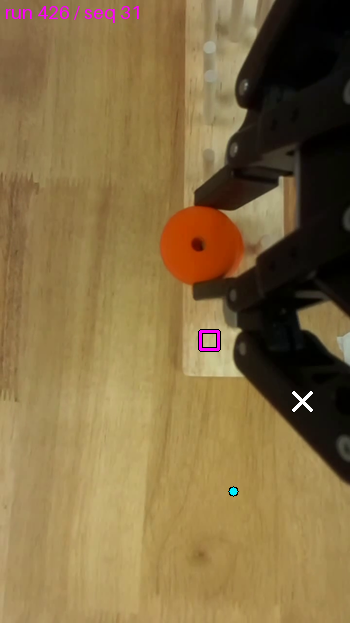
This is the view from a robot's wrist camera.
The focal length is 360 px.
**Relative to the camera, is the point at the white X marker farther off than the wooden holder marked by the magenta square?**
no

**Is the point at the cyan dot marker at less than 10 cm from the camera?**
no

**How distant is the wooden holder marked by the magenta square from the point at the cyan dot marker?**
8.3 cm

